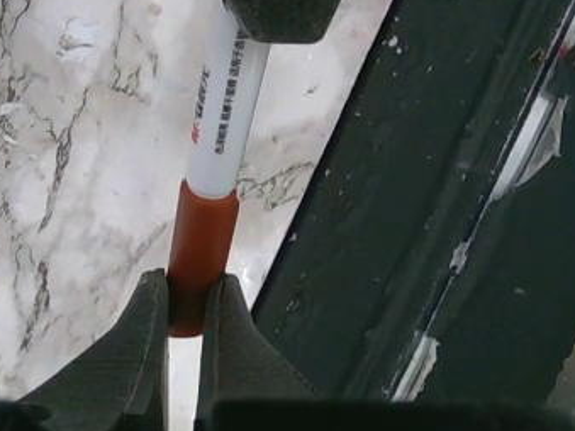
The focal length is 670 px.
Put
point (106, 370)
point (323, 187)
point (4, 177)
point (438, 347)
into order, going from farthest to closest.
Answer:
point (438, 347), point (323, 187), point (4, 177), point (106, 370)

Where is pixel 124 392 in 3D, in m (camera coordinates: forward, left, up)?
(0.081, 0.020, -0.022)

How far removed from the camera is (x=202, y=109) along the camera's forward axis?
0.365 ft

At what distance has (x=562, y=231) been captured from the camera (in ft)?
0.843

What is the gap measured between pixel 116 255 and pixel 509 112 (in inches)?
5.78

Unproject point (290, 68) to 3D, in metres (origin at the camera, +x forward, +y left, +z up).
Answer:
(0.219, -0.001, 0.048)

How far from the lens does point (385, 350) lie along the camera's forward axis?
249 mm

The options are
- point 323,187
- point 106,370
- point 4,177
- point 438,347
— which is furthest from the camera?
point 438,347

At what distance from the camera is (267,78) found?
0.217 metres

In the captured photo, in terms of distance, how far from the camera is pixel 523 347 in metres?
0.262

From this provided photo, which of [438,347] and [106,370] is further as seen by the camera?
[438,347]

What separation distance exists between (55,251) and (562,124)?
0.601ft

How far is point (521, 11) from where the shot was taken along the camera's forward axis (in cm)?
23.8

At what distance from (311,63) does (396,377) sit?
0.388 feet

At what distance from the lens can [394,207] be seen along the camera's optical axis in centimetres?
24.0

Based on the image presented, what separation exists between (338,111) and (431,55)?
39mm

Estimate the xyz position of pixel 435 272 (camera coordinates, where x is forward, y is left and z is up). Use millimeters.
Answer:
(248, -53, -21)

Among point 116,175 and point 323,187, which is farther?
point 323,187

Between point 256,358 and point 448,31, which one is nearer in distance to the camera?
point 256,358

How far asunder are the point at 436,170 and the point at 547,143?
42 millimetres

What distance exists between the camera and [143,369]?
3.54 inches

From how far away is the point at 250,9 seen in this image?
8.9 centimetres

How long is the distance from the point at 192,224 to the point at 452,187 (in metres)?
0.140
